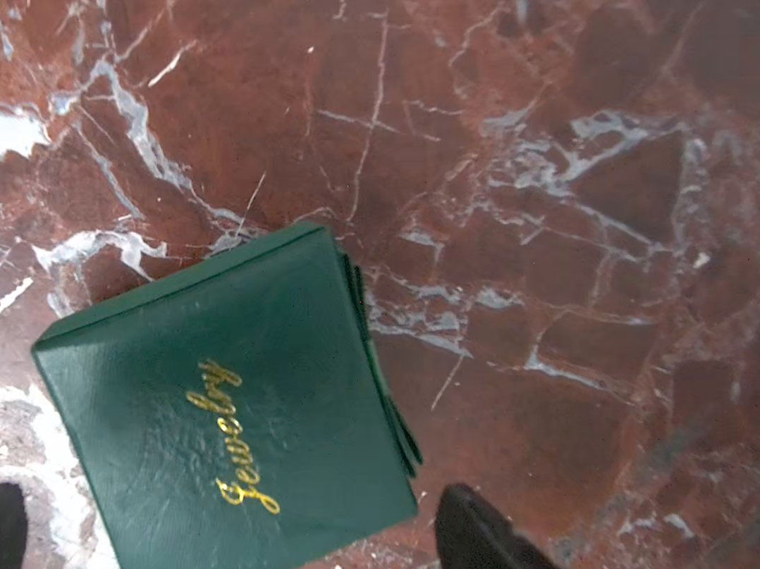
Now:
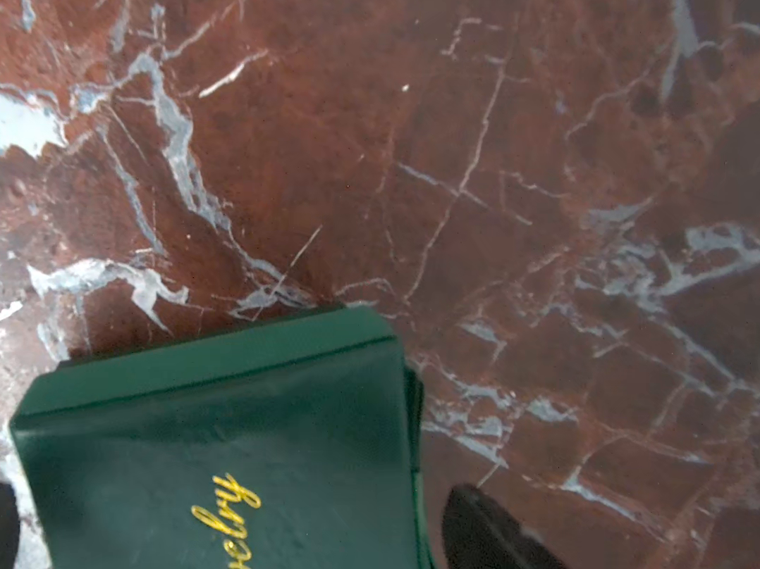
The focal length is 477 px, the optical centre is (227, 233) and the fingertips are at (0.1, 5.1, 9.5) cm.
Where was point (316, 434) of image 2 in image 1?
[275, 313]
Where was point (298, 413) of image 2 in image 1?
[258, 298]
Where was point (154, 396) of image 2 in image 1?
[142, 307]
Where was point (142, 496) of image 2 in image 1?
[145, 391]
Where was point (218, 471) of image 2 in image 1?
[201, 357]
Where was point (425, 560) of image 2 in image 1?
[393, 417]
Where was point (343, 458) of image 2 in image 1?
[302, 331]
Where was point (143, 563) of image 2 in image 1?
[155, 450]
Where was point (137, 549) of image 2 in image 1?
[148, 439]
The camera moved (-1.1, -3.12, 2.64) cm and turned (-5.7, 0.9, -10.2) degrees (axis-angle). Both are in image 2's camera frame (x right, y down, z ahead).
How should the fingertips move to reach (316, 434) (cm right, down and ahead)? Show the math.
Same point in image 1: (275, 313)
Lens distortion: small
Corrected for the turn = (275, 313) rotated by (5.7, -0.9, 10.2) degrees = (256, 271)
Disparity in y = 271 − 434 = -163 px
Pixels from centre = 271 − 233 = 38 px
Depth = (focal length × move down − pixels from centre × move ahead) / disparity = (477 × (-3.12) − 38 × 2.64) / (-163) = (-1488.24 − 100.32) / (-163) = -1588.56 / (-163) = 9.7 cm
Right of the camera ≈ 1.8 cm
Down from the camera ≈ 3.9 cm
Offset = (right, down, depth) − fingertips = (1.8, 3.9, 9.7) − (0.1, 5.1, 9.5) = (1.7, -1.2, 0.2) cm
Between the fingers? maybe
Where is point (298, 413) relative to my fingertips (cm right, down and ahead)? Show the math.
Same point in image 1: (258, 298)
Lens distortion: small
Corrected for the turn = (258, 298) rotated by (5.7, -0.9, 10.2) degrees = (243, 254)
Disparity in y = 254 − 413 = -159 px
Pixels from centre = 254 − 233 = 21 px
Depth = (focal length × move down − pixels from centre × move ahead) / disparity = (477 × (-3.12) − 21 × 2.64) / (-159) = (-1488.24 − 55.44) / (-159) = -1543.68 / (-159) = 9.7 cm
Right of the camera ≈ 1.5 cm
Down from the camera ≈ 3.4 cm
Offset = (right, down, depth) − fingertips = (1.5, 3.4, 9.7) − (0.1, 5.1, 9.5) = (1.4, -1.7, 0.2) cm
Between the fingers? maybe
